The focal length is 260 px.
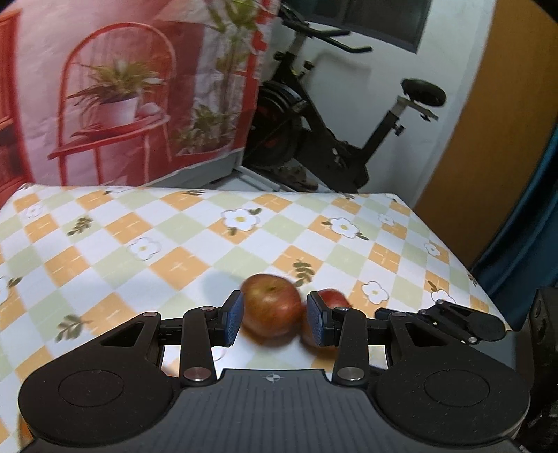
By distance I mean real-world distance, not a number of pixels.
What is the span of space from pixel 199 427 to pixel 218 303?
0.247m

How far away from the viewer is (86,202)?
348 millimetres

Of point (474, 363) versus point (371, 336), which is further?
point (371, 336)

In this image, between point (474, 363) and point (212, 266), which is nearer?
point (474, 363)

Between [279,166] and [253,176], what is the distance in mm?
153

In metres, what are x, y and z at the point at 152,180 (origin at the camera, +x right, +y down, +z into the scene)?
(-0.471, -0.212, 0.916)

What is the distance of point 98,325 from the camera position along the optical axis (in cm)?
21.6

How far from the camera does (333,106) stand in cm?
132.0

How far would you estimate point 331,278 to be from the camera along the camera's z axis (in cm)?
34.8

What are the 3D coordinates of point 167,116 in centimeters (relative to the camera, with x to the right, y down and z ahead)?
(-38.3, -42.7, 80.8)

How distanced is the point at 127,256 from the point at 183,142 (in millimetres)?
793

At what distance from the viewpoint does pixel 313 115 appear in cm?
116.0

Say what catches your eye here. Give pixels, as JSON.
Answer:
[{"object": "exercise bike", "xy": [343, 158]}]

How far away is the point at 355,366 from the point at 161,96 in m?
0.934

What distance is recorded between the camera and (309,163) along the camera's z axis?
1303 mm

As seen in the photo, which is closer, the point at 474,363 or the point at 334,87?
the point at 474,363

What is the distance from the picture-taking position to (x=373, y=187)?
141.9 cm

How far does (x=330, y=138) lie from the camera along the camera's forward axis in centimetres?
97.9
